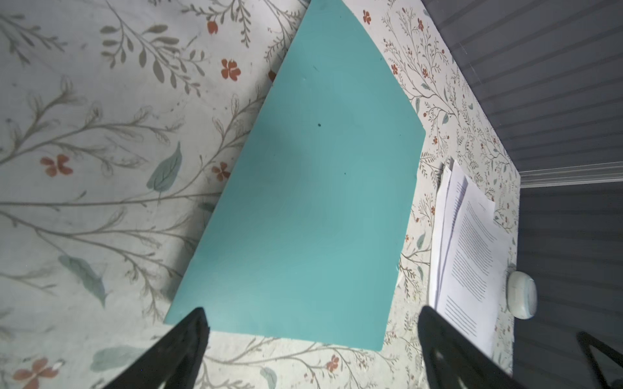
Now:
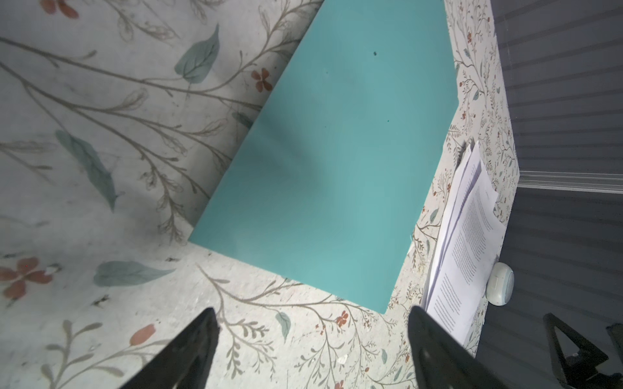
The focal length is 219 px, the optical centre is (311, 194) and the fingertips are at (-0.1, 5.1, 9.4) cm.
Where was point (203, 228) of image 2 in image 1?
[179, 303]
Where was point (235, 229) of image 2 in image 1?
[209, 298]
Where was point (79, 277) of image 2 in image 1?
[79, 367]
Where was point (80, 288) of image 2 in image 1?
[80, 376]
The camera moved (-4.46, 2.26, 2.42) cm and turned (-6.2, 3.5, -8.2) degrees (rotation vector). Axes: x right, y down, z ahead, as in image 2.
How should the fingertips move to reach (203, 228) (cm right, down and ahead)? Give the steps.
Match in image 1: (179, 303)
Lens distortion: small
With the camera's turn undone = (179, 303) rotated by (6.2, -3.5, 8.2) degrees = (154, 258)
Parallax in x = 154 - 203 = -49 px
Pixels from centre = 154 - 311 = -157 px
Depth = (focal length * move right - pixels from centre * move ahead) / parallax = (219 * (-4.46) - (-157) * 2.42) / (-49) = (-976.74 - (-379.94)) / (-49) = -596.8 / (-49) = 12.2 cm
Right of the camera ≈ -6.0 cm
Down from the camera ≈ 1.7 cm
Offset = (right, down, depth) - fingertips = (-6.0, 1.7, 12.2) - (-0.1, 5.1, 9.4) = (-5.9, -3.4, 2.8) cm
Between the fingers? no
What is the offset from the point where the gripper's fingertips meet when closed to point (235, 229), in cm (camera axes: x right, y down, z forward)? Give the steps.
Match in image 1: (209, 298)
Lens distortion: small
With the camera's turn undone = (209, 298) rotated by (6.2, -3.5, 8.2) degrees = (185, 257)
Parallax in x = 185 - 235 = -50 px
Pixels from centre = 185 - 311 = -126 px
Depth = (focal length * move right - pixels from centre * move ahead) / parallax = (219 * (-4.46) - (-126) * 2.42) / (-50) = (-976.74 - (-304.92)) / (-50) = -671.82 / (-50) = 13.4 cm
Right of the camera ≈ -4.7 cm
Down from the camera ≈ 2.0 cm
Offset = (right, down, depth) - fingertips = (-4.7, 2.0, 13.4) - (-0.1, 5.1, 9.4) = (-4.6, -3.1, 4.0) cm
Between the fingers? no
